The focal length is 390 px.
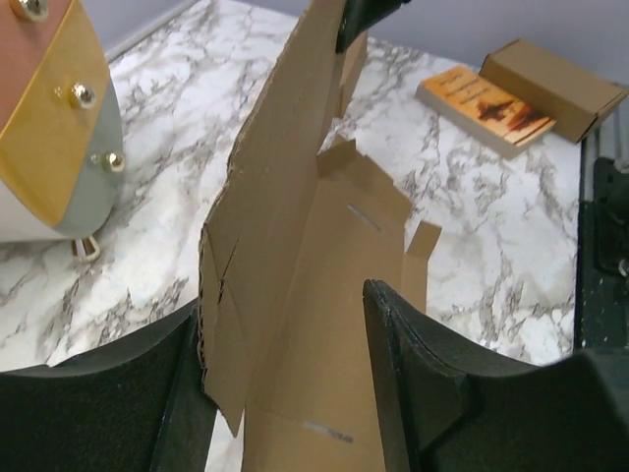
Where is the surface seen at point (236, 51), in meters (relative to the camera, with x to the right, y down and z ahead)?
(-0.136, -0.315, 0.638)

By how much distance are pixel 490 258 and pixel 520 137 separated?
202 mm

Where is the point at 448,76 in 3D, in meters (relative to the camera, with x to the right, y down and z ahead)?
(0.203, -0.256, 0.595)

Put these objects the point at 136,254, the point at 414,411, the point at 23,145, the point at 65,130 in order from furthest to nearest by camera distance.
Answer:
the point at 136,254
the point at 65,130
the point at 23,145
the point at 414,411

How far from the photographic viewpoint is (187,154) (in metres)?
0.490

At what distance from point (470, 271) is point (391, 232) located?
9.6cm

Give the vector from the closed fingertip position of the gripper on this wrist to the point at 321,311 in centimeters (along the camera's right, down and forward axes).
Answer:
(1.0, 4.3, 19.0)

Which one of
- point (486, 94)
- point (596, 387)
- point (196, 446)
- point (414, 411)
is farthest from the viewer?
point (486, 94)

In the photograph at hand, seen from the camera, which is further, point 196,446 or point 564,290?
point 564,290

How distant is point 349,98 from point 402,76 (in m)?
0.124

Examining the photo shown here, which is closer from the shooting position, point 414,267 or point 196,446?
point 196,446

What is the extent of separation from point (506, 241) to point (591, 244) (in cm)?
10.4

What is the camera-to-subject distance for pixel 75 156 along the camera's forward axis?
328 millimetres

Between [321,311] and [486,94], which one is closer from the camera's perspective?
[321,311]

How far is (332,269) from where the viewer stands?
1.182 feet

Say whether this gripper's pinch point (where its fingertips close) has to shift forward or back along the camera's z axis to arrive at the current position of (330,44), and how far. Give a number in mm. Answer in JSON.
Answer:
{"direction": "forward", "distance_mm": 69}

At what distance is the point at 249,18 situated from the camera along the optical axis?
70.4 cm

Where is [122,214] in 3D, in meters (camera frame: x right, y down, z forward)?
(-0.220, -0.030, 0.430)

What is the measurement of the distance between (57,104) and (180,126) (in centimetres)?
22.0

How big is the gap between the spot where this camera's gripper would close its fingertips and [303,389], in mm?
183

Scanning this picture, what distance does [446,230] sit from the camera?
1.465 feet

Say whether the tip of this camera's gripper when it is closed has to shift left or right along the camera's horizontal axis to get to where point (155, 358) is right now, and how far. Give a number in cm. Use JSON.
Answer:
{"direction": "left", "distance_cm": 2.6}

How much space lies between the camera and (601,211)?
18.46 inches

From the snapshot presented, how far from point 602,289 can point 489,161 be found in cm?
20.6

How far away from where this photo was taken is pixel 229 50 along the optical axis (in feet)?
2.088

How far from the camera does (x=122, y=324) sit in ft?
1.172

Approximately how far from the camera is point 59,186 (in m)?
0.303
